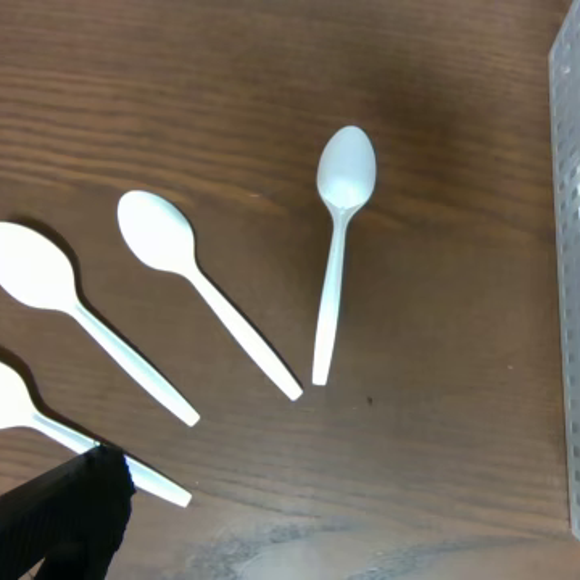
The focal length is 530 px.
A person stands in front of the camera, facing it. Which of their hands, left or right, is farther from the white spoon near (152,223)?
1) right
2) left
2)
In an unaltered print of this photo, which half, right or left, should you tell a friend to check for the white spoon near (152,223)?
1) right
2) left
2)
